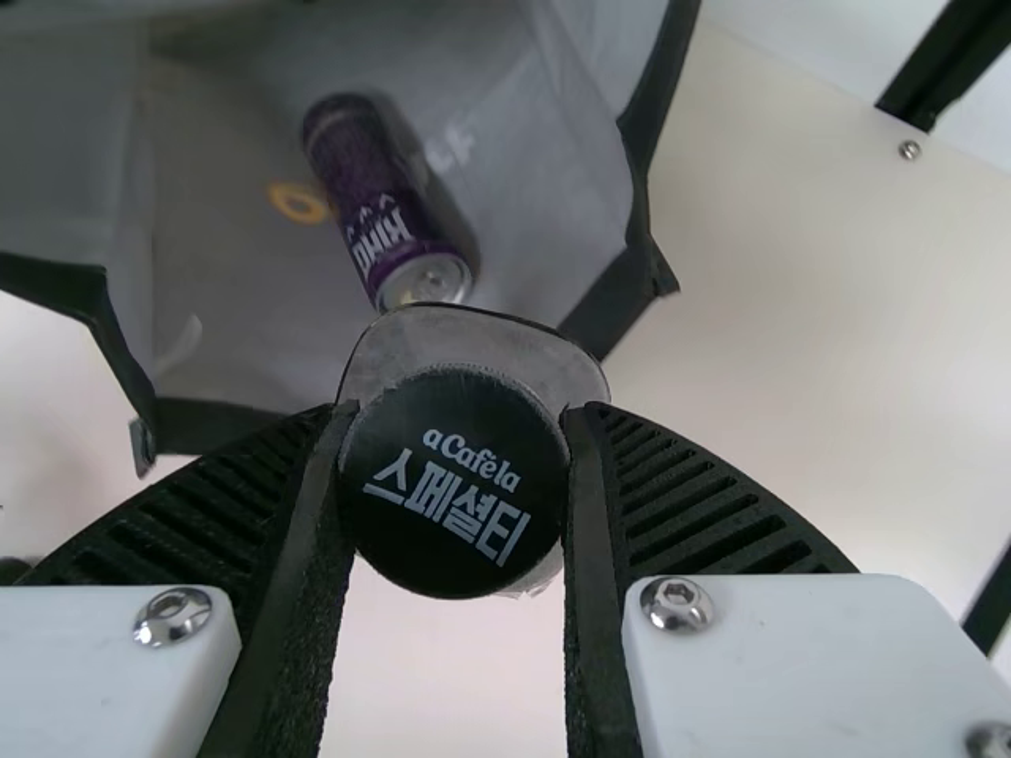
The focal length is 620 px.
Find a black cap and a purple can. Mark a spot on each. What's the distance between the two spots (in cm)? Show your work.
Black cap: pixel (454, 472), depth ≈ 9.7 cm
Purple can: pixel (405, 259), depth ≈ 32.0 cm
Gap across the image ≈ 8.8 cm
Depth gap = 32.0 − 9.7 = 22.3 cm
Total distance = √(gap across the image² + depth gap²) = √(8.8² + 22.3²) = 24.0 cm
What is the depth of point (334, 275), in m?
0.39
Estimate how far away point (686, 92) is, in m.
0.44
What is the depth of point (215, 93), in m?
0.43
